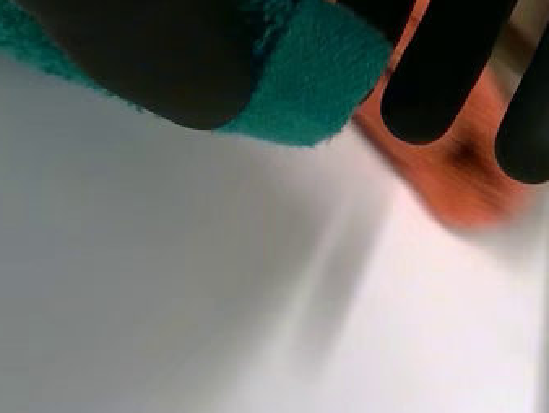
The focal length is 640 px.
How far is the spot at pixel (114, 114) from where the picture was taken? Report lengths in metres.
around 0.186m
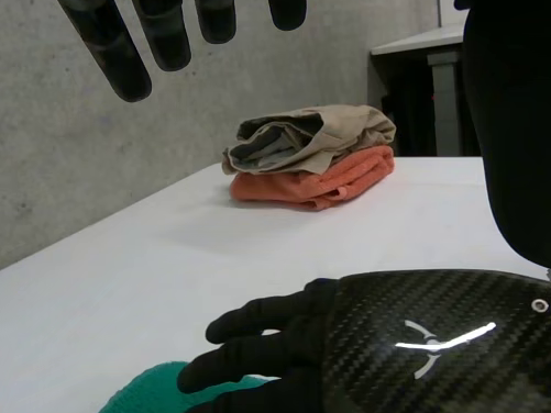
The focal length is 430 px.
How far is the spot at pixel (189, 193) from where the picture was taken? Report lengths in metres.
around 0.823m
